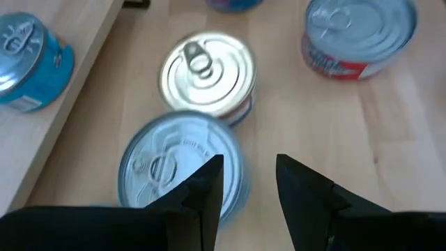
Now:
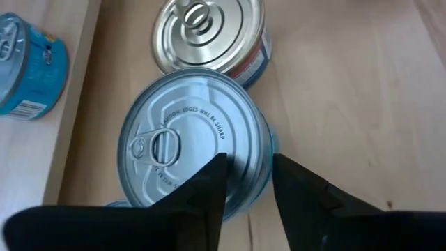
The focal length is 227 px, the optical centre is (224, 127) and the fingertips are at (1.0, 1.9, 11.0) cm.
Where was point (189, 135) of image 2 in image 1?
[184, 163]
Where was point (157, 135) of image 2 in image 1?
[157, 158]
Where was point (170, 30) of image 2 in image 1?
[176, 69]
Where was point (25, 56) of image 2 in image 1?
[39, 58]
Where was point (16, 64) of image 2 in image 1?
[25, 61]
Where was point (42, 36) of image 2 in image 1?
[56, 41]
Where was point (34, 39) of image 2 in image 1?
[50, 43]
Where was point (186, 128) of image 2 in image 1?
[183, 157]
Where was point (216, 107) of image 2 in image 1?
[210, 145]
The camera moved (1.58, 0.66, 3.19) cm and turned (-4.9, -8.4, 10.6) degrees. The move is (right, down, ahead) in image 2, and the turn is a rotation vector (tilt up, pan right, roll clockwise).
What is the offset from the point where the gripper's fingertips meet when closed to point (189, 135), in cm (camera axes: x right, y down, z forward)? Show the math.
In image 1: (184, 163)
Lens distortion: small
With the camera's turn undone = (184, 163) rotated by (4.9, 8.4, -10.6) degrees = (223, 147)
Parallax in x = 223 - 189 = 34 px
Pixels from centre = 223 - 224 = -1 px
Depth = (focal length * move right - pixels from centre * move ahead) / parallax = (227 * 1.58 - (-1) * 3.19) / 34 = (358.66 - (-3.19)) / 34 = 361.85 / 34 = 10.6 cm
Right of the camera = (x - centre x) * depth / focal length = (189 - 224) * 10.6 / 227 = -1.6 cm
Down from the camera = (y - centre y) * depth / focal length = (135 - 127) * 10.6 / 227 = 0.4 cm
From the fingertips = (right, down, depth) - fingertips = (-1.6, 0.4, 10.6) - (1.0, 1.9, 11.0) = (-2.6, -1.5, -0.4) cm
Would the fingertips close on that exact spot? maybe
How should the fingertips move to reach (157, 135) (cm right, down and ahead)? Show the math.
In image 1: (157, 158)
Lens distortion: small
With the camera's turn undone = (157, 158) rotated by (4.9, 8.4, -10.6) degrees = (197, 146)
Parallax in x = 197 - 157 = 40 px
Pixels from centre = 197 - 224 = -27 px
Depth = (focal length * move right - pixels from centre * move ahead) / parallax = (227 * 1.58 - (-27) * 3.19) / 40 = (358.66 - (-86.13)) / 40 = 444.79 / 40 = 11.1 cm
Right of the camera = (x - centre x) * depth / focal length = (157 - 224) * 11.1 / 227 = -3.3 cm
Down from the camera = (y - centre y) * depth / focal length = (135 - 127) * 11.1 / 227 = 0.4 cm
From the fingertips = (right, down, depth) - fingertips = (-3.3, 0.4, 11.1) - (1.0, 1.9, 11.0) = (-4.3, -1.5, 0.1) cm
Would the fingertips close on that exact spot? maybe
